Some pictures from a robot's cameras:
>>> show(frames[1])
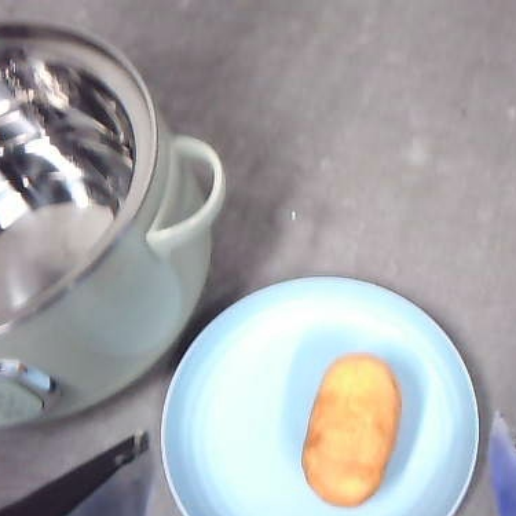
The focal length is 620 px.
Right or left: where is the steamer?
Left
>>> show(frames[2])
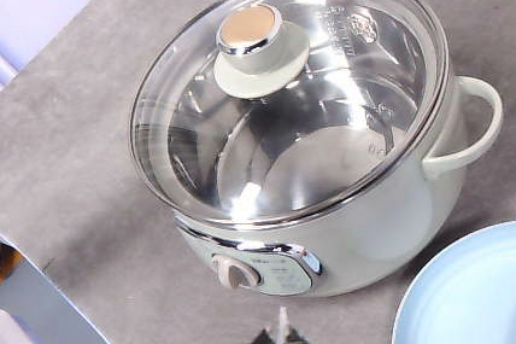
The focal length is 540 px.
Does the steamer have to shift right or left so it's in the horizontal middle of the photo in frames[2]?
Left
